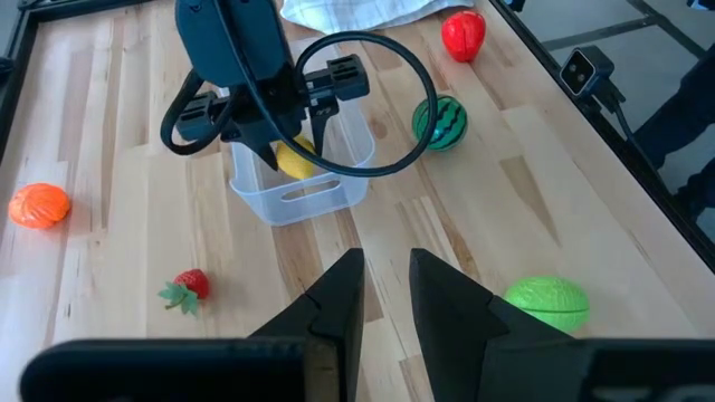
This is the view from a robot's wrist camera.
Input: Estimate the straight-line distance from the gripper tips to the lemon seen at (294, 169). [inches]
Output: 9.5 in
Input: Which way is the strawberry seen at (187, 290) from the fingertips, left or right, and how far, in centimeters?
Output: left by 17.0 cm
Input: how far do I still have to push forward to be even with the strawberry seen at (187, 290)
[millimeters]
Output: 187 mm
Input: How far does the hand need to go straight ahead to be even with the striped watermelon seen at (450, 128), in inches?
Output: 12.0 in
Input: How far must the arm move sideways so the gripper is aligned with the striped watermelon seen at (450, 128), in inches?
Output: right by 3.4 in
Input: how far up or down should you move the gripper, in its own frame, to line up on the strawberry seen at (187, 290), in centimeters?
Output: down by 13.2 cm
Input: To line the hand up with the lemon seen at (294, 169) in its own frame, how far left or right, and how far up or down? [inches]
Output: left by 2.8 in, down by 1.1 in
